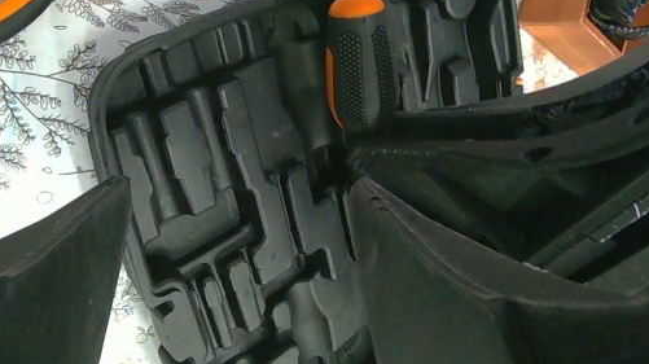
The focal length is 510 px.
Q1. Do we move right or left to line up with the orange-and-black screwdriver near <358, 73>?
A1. right

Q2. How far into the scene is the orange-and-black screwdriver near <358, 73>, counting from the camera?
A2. 206 mm

